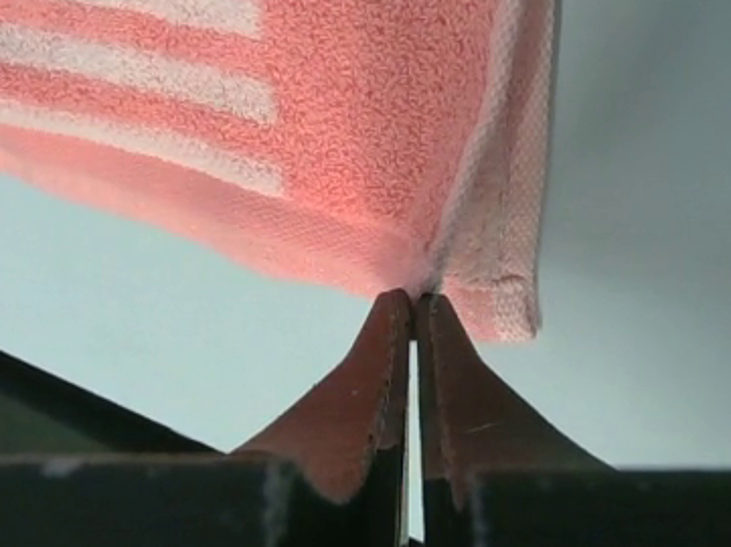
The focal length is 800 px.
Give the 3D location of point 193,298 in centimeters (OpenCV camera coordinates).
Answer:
(-5.5, 0.7, 25.2)

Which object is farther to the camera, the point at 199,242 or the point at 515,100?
the point at 199,242

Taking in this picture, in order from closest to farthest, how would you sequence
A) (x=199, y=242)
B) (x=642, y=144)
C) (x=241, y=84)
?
(x=642, y=144) → (x=241, y=84) → (x=199, y=242)

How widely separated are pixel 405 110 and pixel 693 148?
57 mm

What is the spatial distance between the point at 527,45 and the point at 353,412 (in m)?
0.086

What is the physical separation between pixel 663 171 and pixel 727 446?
0.067 m

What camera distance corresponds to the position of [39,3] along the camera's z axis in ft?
0.682

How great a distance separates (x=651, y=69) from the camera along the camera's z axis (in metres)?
0.139

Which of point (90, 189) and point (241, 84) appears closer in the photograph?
point (241, 84)

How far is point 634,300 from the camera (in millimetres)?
165

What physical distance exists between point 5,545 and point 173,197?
19.2 cm

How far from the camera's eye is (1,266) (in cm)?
31.2

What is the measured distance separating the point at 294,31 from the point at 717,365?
0.114 m

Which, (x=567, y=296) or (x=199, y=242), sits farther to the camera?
(x=199, y=242)

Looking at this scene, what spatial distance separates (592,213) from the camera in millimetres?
160

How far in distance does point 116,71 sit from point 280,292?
0.237 feet

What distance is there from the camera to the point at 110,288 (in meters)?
0.276

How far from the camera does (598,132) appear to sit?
15.0 centimetres

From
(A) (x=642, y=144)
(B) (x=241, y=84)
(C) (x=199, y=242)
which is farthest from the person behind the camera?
(C) (x=199, y=242)

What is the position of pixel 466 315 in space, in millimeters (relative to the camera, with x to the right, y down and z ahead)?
(23, 9, 183)

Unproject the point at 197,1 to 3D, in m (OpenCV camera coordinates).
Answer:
(-0.038, -0.062, 0.178)

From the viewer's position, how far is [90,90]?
21.3cm

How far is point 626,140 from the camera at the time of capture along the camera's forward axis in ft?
0.486
